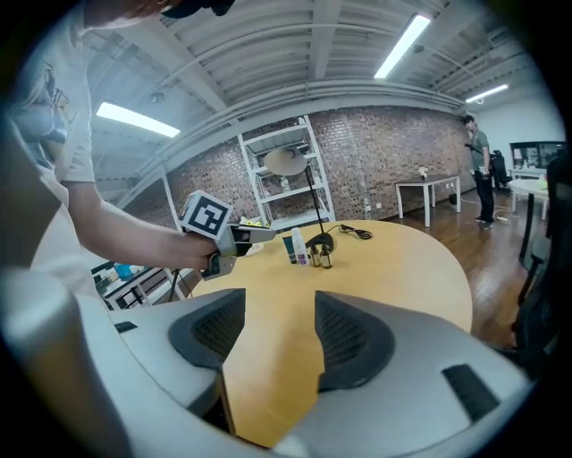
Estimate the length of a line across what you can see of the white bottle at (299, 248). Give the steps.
Physical span ~ 14.3 cm
Edges: (295, 227), (303, 265)
Apparent span = sqrt((303 - 295)**2 + (265 - 227)**2) = 39 px
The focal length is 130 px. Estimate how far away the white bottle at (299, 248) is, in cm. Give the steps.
Depth = focal length * physical span / apparent span = 130 * 14.3 / 39 = 47.7 cm
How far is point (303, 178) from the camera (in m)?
2.368
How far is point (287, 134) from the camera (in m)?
1.749
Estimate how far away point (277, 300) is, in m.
0.348
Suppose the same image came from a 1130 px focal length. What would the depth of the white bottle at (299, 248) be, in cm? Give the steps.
Depth = focal length * physical span / apparent span = 1130 * 14.3 / 39 = 414.3 cm
